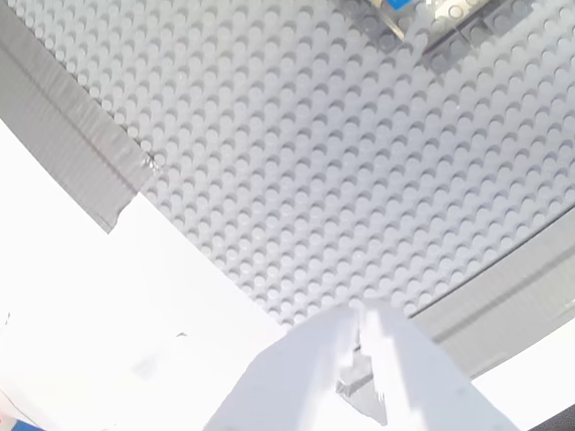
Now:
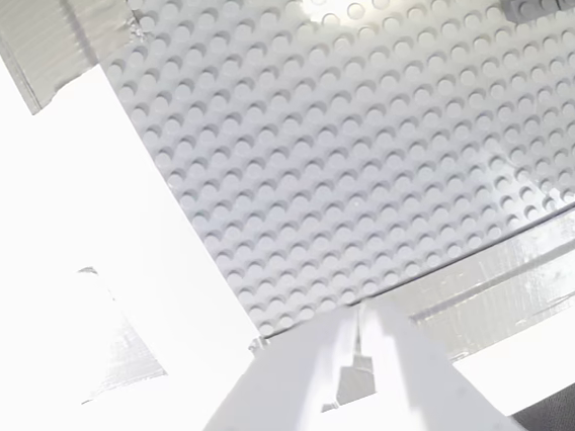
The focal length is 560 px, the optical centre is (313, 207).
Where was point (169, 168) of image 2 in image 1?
[213, 255]
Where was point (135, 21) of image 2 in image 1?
[151, 159]
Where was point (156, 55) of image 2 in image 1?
[174, 179]
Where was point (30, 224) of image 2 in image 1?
[132, 309]
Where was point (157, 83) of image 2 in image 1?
[183, 199]
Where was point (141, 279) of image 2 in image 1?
[221, 336]
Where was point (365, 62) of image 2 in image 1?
[324, 147]
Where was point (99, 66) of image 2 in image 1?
[140, 193]
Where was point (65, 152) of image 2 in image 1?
[139, 256]
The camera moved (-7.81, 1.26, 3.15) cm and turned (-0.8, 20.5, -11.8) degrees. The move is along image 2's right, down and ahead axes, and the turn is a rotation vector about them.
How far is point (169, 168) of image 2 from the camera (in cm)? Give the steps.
Same point in image 1: (213, 255)
Lens distortion: small
Without the rotation = (213, 255) rotated by (0.8, -20.5, 11.8) degrees = (-25, 206)
Parallax in x = -25 - 169 = -194 px
Pixels from centre = -25 - 313 = -338 px
Depth = (focal length · move right - pixels from centre · move ahead) / parallax = (560 · (-7.81) - (-338) · 3.15) / (-194) = (-4373.6 - (-1064.7)) / (-194) = -3308.9 / (-194) = 17.1 cm
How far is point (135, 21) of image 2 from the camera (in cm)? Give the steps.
Same point in image 1: (151, 159)
Lens distortion: too large to triangulate
Depth by eye ≈ 14.9 cm
